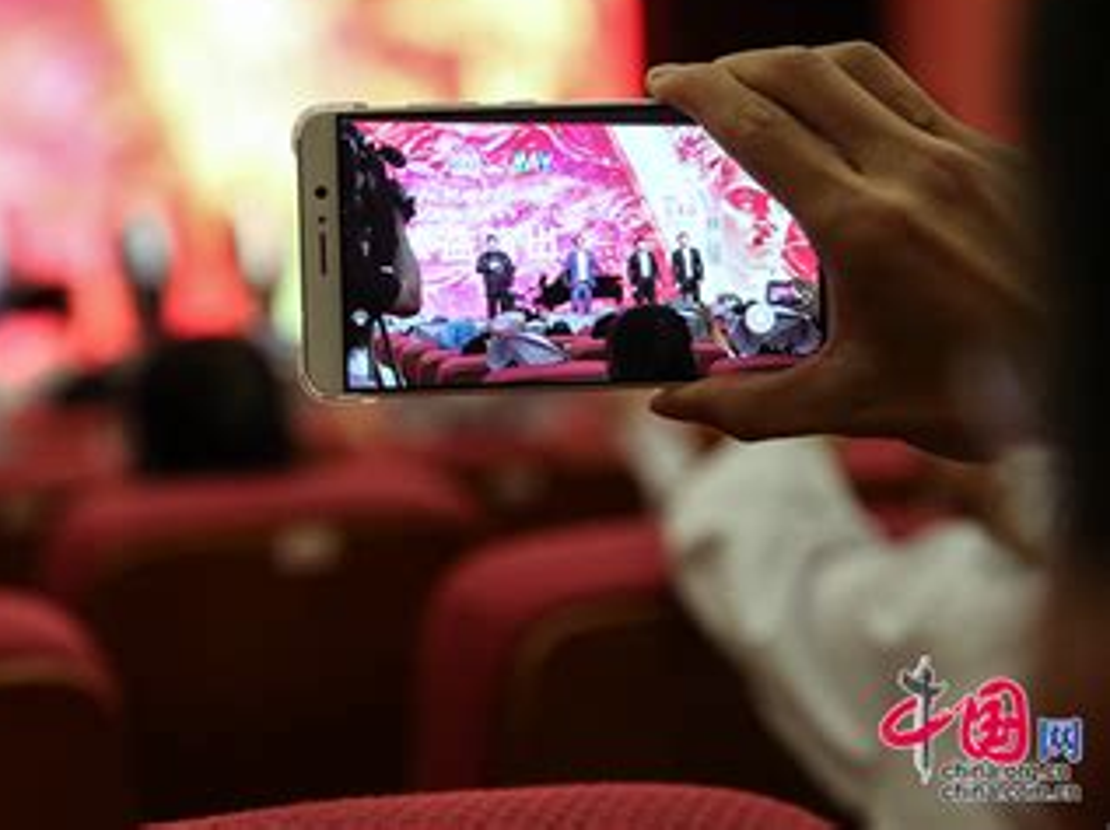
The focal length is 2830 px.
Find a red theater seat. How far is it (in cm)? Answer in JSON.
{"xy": [264, 625], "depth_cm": 360.1}
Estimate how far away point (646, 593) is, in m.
2.965
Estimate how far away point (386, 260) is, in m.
1.872
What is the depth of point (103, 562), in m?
3.522
